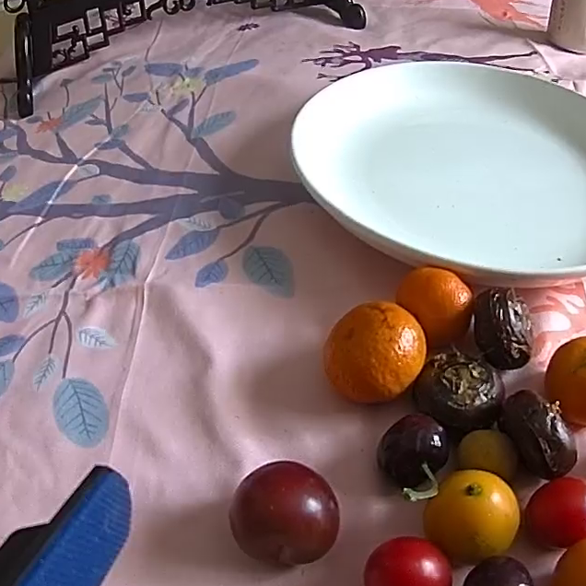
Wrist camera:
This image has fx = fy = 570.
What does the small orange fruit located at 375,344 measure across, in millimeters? Close to 46 mm.
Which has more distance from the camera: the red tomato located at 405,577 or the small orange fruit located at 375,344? The small orange fruit is further.
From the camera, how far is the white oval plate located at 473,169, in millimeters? Its depth is about 374 mm.
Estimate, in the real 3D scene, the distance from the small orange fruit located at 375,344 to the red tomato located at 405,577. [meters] The distance is about 0.098 m.
